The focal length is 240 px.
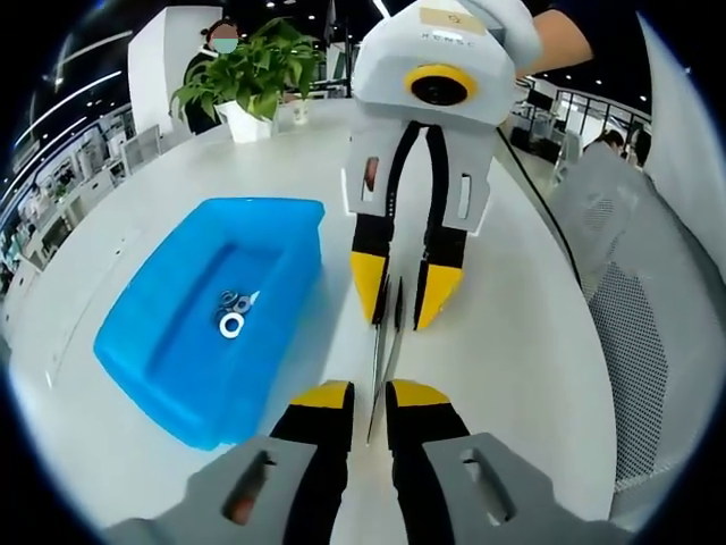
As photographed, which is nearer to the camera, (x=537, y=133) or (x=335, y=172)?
(x=335, y=172)

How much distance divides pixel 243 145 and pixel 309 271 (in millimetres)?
532

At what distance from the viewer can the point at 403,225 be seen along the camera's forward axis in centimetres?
23.8

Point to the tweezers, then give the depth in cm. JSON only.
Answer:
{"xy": [378, 348], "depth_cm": 14.6}

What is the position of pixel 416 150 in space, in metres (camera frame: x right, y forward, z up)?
(0.098, 0.427, 0.247)

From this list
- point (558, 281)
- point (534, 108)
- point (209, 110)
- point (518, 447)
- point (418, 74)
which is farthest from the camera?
point (534, 108)

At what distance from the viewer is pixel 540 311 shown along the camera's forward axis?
165 millimetres

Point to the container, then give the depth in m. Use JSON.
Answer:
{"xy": [171, 363], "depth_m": 0.119}

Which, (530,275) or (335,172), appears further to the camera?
(335,172)

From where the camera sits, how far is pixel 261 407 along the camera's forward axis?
0.109 meters

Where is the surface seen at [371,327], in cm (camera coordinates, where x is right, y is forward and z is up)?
(0.2, 15.6, -3.5)

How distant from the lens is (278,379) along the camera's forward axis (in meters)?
0.127

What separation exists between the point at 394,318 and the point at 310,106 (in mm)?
1322

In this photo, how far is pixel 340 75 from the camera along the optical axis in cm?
137.3

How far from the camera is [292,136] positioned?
0.508 metres

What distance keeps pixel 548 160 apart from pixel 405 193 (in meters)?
5.601

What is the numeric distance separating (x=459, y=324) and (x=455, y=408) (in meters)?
0.061

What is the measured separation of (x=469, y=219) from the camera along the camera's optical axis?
124 mm

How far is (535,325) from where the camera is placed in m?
0.155
